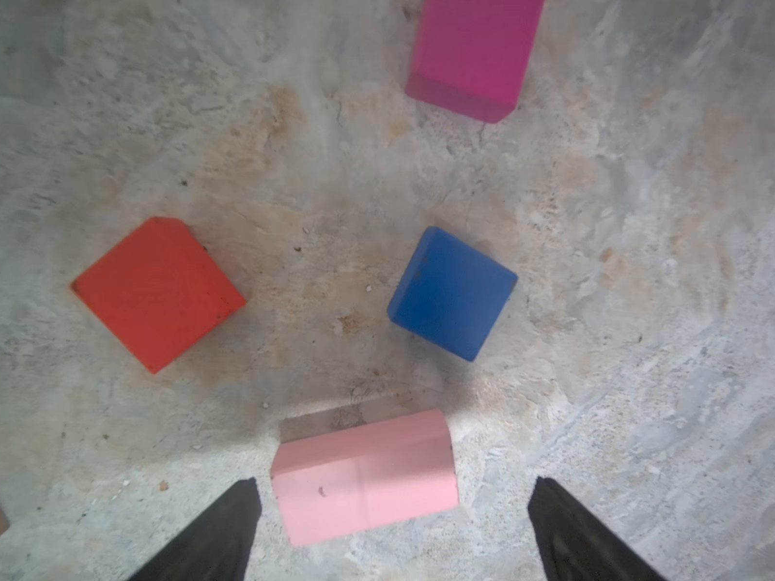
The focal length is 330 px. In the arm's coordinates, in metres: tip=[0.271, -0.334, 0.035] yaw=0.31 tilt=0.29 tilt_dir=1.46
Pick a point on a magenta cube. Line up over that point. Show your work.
Magenta cube: at (474, 41)
Going straight down, the gripper lands at: (392, 475)
Error right in the image ≈ 0.023 m
Error up in the image ≈ 0.114 m
Image right, in the arm's axes = (cos(yaw), sin(yaw)) = (cos(0.31), sin(0.31)) = (0.952, 0.305)
Image up, in the arm's axes = (-sin(yaw), cos(yaw)) = (-0.305, 0.952)
Move = error right × image right + error up × image up = 0.023 × (0.952, 0.305) + 0.114 × (-0.305, 0.952) = (-0.013, 0.116) m
Target = tip + move = (0.271, -0.334) + (-0.013, 0.116) = (0.258, -0.218) m
Distance to move = √((-0.013)² + 0.116²) = 0.117 m
Lined up before the move (within 0.02 m)? 0.117 ≥ 0.02, so no
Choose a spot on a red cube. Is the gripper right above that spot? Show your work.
Red cube: at (158, 291)
Going straight down, the gripper lands at: (392, 475)
Error right in the image ≈ -0.062 m
Error up in the image ≈ 0.056 m
Image right, in the arm's axes = (cos(yaw), sin(yaw)) = (cos(0.31), sin(0.31)) = (0.952, 0.305)
Image up, in the arm's axes = (-sin(yaw), cos(yaw)) = (-0.305, 0.952)
Move = error right × image right + error up × image up = -0.062 × (0.952, 0.305) + 0.056 × (-0.305, 0.952) = (-0.076, 0.034) m
Target = tip + move = (0.271, -0.334) + (-0.076, 0.034) = (0.195, -0.300) m
Distance to move = √((-0.076)² + 0.034²) = 0.083 m
Lined up (within 0.02 m)? 0.083 ≥ 0.02, so no
